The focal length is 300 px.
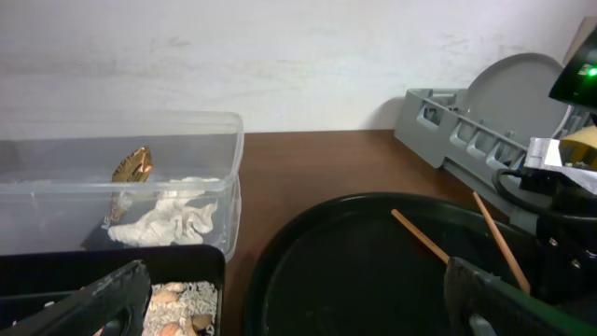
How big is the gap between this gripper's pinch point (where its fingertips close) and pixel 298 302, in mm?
213

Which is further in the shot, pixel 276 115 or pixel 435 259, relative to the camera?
pixel 276 115

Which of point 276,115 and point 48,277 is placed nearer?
point 48,277

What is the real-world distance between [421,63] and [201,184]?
573 millimetres

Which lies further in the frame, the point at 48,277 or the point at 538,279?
the point at 538,279

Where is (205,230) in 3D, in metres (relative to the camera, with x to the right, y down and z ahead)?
(-0.089, 0.058, 0.287)

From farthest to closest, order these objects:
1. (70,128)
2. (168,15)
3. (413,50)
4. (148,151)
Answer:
(413,50)
(70,128)
(168,15)
(148,151)

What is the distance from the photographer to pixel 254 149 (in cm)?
56.6

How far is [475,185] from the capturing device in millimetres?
474

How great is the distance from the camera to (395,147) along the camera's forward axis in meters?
0.619

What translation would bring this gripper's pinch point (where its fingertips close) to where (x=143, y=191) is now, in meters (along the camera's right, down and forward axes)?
(-0.132, -0.014, 0.162)

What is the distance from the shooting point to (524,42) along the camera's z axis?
2.246ft

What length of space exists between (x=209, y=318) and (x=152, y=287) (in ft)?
0.213

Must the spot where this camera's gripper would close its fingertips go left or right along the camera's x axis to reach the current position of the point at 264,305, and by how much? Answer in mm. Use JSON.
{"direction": "left", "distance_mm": 31}

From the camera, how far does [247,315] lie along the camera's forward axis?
0.842 ft

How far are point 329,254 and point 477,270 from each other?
10.75 inches

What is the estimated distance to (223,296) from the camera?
27.0 centimetres

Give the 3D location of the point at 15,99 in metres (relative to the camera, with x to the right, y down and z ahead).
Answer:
(-0.476, -0.117, 0.503)

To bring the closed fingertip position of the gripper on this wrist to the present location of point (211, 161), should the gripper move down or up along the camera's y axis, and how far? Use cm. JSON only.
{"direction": "up", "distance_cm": 4.4}

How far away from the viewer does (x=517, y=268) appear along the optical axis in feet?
1.056

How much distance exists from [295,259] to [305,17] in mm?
433

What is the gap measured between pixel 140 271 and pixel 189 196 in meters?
0.180

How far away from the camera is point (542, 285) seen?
304 millimetres

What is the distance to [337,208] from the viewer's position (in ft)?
1.303

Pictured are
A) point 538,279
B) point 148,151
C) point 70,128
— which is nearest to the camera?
point 538,279

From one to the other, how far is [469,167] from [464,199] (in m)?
0.053

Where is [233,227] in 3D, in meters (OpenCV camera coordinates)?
(-0.080, 0.071, 0.369)
